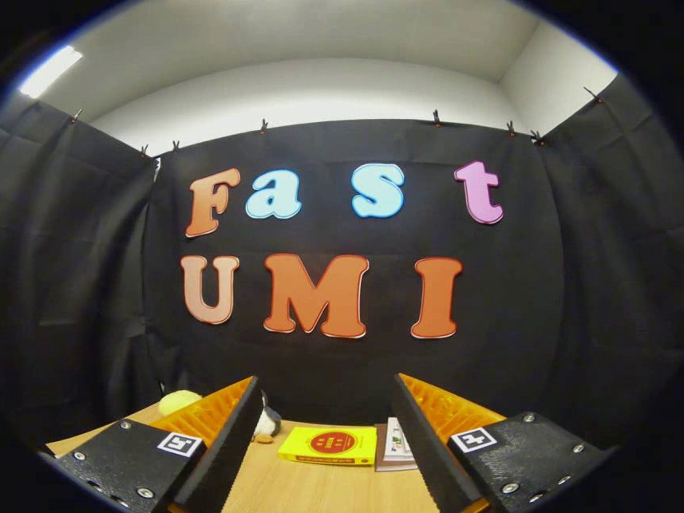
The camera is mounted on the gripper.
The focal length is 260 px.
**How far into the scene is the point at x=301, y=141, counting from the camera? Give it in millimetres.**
1049 millimetres

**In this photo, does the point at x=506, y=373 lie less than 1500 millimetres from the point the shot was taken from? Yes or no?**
Yes

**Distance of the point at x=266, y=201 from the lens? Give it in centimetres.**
100.3 centimetres

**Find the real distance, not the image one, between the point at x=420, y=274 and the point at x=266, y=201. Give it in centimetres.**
66.4 centimetres

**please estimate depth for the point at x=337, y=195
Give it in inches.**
37.7 inches

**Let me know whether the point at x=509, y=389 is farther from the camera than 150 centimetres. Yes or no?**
No

